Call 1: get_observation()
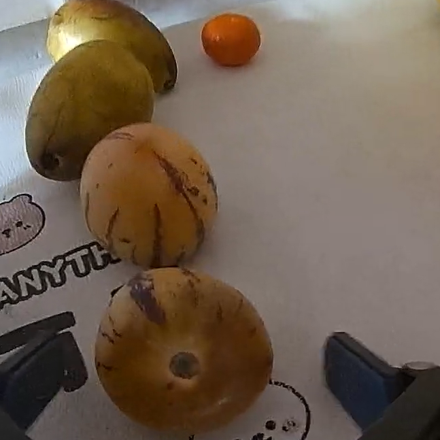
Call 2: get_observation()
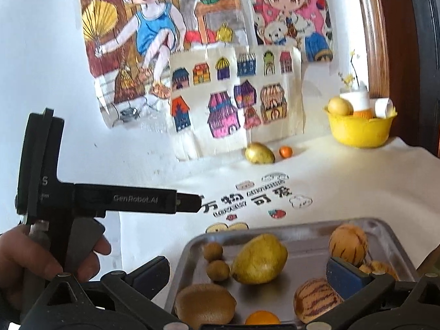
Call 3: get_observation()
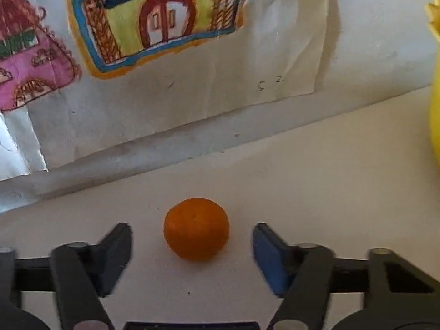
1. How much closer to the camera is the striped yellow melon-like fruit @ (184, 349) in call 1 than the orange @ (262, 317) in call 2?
8.5 centimetres
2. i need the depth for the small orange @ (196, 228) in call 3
16.3 centimetres
